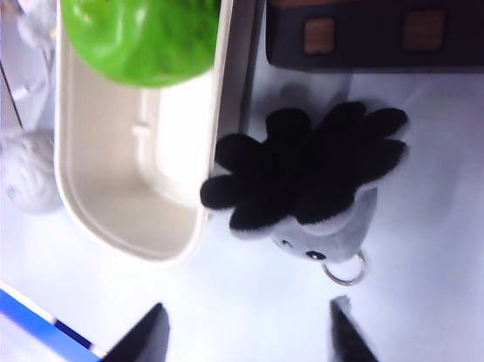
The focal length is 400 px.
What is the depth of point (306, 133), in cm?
18.8
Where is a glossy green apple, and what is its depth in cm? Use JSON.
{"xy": [140, 3], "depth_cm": 16.0}
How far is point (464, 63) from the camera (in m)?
0.139
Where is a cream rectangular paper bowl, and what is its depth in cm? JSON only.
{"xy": [134, 152], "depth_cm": 27.2}
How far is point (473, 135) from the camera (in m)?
0.174
